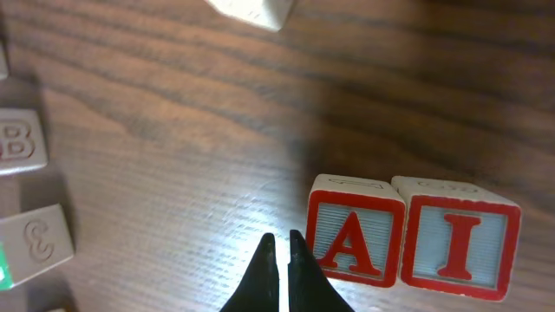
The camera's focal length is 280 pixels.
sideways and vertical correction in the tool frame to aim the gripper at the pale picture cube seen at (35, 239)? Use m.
Go 0.116 m left and 0.023 m down.

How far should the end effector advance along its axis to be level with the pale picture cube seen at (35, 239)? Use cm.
3.3 cm along the approach axis.

